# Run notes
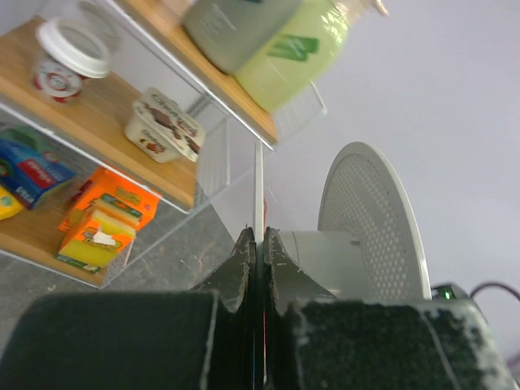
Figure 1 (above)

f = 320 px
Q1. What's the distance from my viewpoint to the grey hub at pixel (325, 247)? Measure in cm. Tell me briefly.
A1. Roughly 18.0 cm.

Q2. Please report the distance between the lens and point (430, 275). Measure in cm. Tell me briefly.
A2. 80.1 cm, roughly.

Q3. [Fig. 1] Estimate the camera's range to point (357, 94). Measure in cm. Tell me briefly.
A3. Roughly 81.9 cm.

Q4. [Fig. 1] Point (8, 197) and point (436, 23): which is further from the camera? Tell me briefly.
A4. That would be point (436, 23).

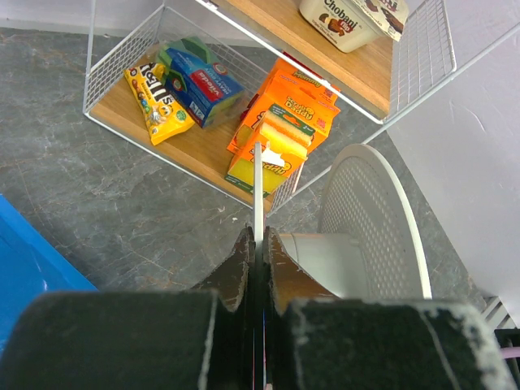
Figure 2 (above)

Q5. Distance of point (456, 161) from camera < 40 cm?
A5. No

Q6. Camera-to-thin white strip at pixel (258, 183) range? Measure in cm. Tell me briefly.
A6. It's roughly 14.2 cm from the lens.

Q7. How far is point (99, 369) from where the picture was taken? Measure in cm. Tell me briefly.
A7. It's about 2.9 cm away.

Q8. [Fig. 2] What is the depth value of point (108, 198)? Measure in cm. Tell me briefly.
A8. Looks like 40.2 cm.

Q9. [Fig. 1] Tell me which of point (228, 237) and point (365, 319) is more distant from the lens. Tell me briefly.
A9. Probably point (228, 237).

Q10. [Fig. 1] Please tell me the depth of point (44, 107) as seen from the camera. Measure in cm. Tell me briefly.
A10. It's 35.6 cm away.

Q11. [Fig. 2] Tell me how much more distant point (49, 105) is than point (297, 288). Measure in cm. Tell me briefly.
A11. I'd say 33.4 cm.

